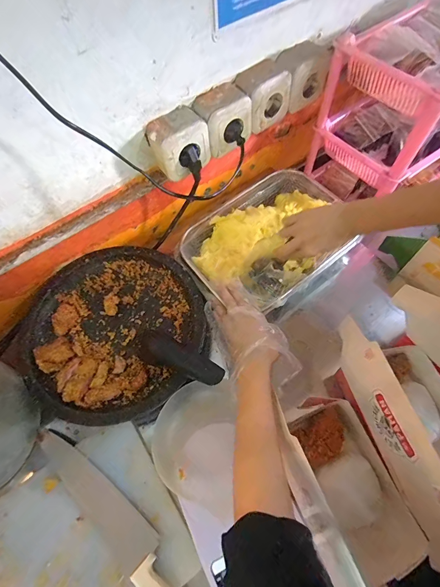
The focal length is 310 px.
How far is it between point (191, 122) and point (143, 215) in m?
0.199

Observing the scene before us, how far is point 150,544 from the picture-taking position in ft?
1.339

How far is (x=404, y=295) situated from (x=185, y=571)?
46.4cm

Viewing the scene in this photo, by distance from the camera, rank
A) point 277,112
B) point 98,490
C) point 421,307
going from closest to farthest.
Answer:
point 421,307 < point 98,490 < point 277,112

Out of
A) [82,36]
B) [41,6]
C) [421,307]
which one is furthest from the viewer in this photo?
[421,307]

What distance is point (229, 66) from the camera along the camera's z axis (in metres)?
0.468

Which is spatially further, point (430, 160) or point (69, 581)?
point (430, 160)

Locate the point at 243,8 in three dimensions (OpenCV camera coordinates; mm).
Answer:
(31, -383, 415)

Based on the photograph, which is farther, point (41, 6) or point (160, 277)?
point (160, 277)

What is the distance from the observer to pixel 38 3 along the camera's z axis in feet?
0.976

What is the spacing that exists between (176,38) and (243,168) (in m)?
0.302

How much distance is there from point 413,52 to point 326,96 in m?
0.133

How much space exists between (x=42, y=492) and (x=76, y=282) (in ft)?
1.066

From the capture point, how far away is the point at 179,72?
0.424 meters

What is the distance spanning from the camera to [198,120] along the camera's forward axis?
0.449 meters

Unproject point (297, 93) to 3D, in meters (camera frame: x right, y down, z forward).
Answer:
(0.130, -0.335, 0.516)

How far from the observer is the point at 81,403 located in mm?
452

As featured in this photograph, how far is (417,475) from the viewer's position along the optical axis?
328 mm

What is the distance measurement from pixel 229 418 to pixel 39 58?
0.491 meters

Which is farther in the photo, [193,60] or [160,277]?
[160,277]

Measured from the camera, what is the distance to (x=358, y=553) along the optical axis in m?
0.402

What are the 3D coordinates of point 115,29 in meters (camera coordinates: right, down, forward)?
(-0.117, -0.296, 0.346)

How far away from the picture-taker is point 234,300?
1.587ft
